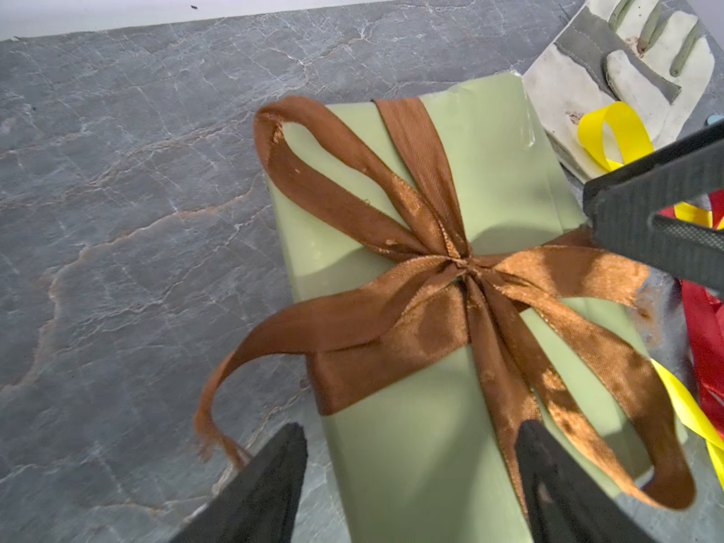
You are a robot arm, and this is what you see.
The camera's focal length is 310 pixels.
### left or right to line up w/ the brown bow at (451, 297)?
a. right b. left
a

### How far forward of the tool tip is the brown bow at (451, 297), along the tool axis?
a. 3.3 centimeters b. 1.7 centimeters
a

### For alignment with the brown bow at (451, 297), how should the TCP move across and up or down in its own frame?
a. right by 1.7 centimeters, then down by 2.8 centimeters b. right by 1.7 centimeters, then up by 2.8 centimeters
b

